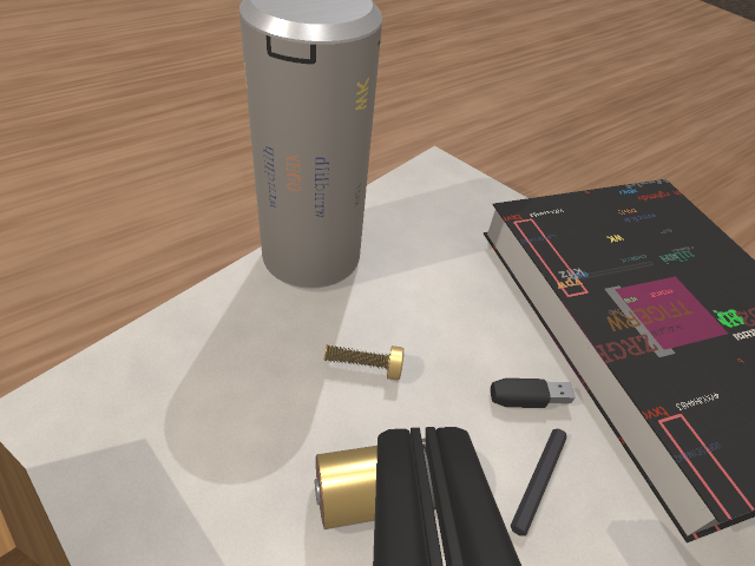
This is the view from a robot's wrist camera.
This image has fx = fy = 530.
Prompt: What's the approach-axis offset to the driver bit from the fingertips? [centimetres]
Response: 8.0 cm in the pointing direction.

Prompt: Give the horizontal offset in the image from the fingertips to the book. [centimetres]
Response: For the book: 12.2 cm to the right.

Prompt: Does the direction the gripper faces take it within 5 cm of the driver bit? True or false?
Response: false

Prompt: In gripper coordinates, how is the can offset from the fingertips? [centimetres]
Response: Go 3.1 cm to the left, 4.9 cm up and 12.6 cm forward.

Prompt: How should the jaws travel relative to themselves to get to point (707, 151)? [centimetres]
Response: Approximately 26.0 cm to the right, 1.5 cm up and 33.1 cm forward.

